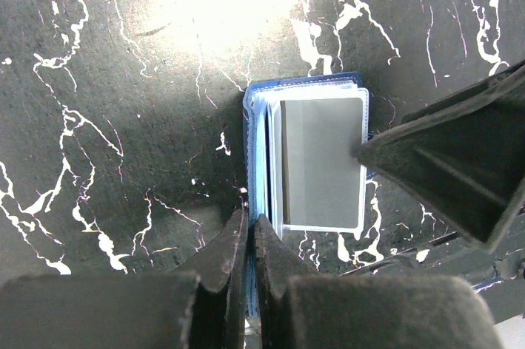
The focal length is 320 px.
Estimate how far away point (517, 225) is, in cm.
29.4
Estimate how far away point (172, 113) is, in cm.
19.5
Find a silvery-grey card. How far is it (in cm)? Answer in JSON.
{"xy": [321, 163], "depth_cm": 20.1}
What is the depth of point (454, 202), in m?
0.149
